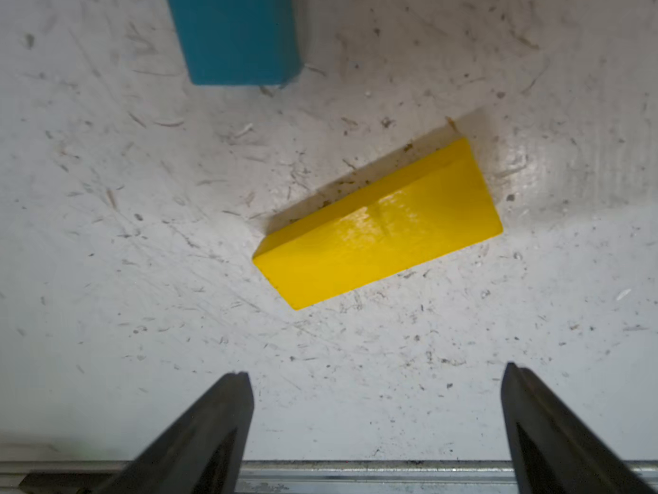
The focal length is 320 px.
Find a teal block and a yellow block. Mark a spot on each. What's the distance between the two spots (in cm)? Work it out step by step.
Teal block: pixel (230, 6), depth ≈ 8.3 cm
Yellow block: pixel (378, 226), depth ≈ 11.0 cm
Offset across the image ≈ 6.7 cm
Depth offset = 11.0 - 8.3 = 2.7 cm
Distance = √(offset across the image² + depth offset²) = √(6.7² + 2.7²) = 7.2 cm
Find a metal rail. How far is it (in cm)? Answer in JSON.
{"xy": [400, 475], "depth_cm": 22.0}
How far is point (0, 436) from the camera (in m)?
0.254
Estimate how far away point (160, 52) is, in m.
0.103
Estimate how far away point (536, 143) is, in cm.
10.6
